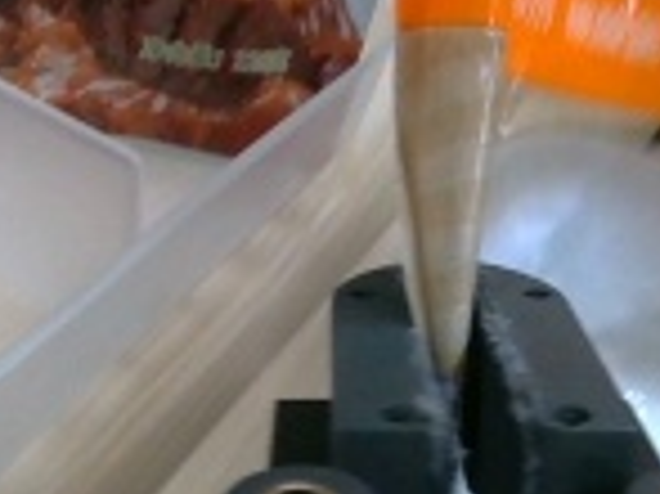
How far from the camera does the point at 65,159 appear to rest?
213 mm

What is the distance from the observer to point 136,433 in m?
0.228

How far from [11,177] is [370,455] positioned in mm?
168

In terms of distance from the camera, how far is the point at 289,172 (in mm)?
279

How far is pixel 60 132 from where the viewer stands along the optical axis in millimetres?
209

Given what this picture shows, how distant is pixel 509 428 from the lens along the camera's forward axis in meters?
0.083

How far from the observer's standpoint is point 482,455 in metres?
0.091

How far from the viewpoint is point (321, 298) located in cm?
27.6

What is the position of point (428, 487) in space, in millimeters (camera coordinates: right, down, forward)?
(8, 20, 79)

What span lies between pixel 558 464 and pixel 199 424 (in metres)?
0.166

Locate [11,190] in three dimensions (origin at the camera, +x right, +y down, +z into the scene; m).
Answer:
(-0.074, -0.013, 0.229)

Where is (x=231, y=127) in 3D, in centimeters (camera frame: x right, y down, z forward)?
(-3.0, -3.6, 29.6)

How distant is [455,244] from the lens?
100mm

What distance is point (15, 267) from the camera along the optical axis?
24.6 centimetres

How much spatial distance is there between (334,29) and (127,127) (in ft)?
0.223
